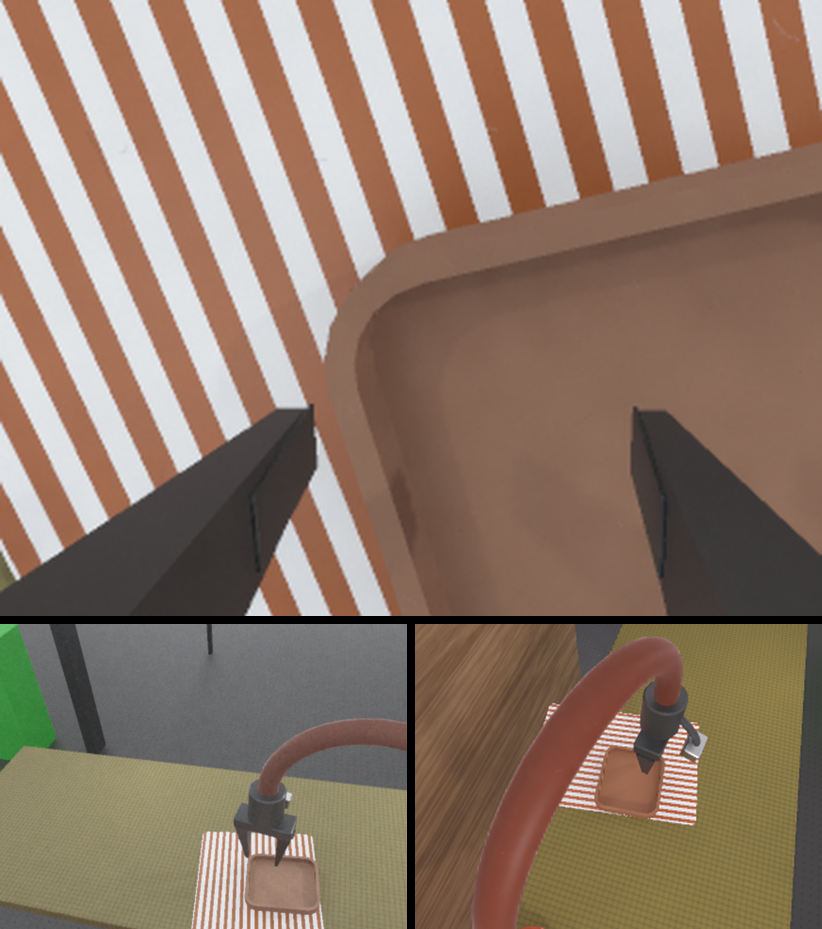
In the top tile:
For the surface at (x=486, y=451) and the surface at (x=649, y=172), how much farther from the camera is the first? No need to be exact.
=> 3 centimetres.
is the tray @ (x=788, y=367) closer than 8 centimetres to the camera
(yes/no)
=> No.
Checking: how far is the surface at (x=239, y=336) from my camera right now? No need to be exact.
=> 17 centimetres.
